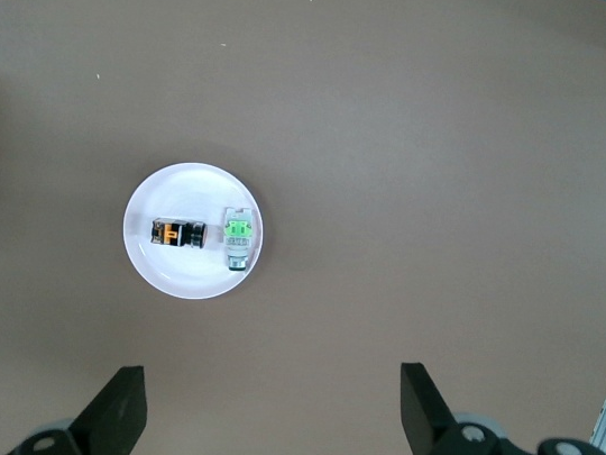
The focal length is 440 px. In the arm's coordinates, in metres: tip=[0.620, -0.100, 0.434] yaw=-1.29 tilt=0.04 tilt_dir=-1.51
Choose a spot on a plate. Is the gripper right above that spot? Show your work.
Plate: at (198, 192)
Spot straight below the gripper: (278, 218)
Offset right in the picture ≈ -0.107 m
Offset up in the picture ≈ 0.037 m
Picture right, in the arm's axes = (cos(yaw), sin(yaw)) = (cos(-1.29), sin(-1.29)) = (0.277, -0.961)
Picture up, in the arm's axes = (-sin(yaw), cos(yaw)) = (0.961, 0.277)
Move = offset right * picture right + offset up * picture up = -0.107 * (0.277, -0.961) + 0.037 * (0.961, 0.277) = (0.006, 0.113) m
Target = tip + move = (0.620, -0.100) + (0.006, 0.113) = (0.626, 0.013) m
Length of the move = sqrt(0.006^2 + 0.113^2) = 0.113 m
Lined up (within 0.02 m)? 0.113 >= 0.02, so no
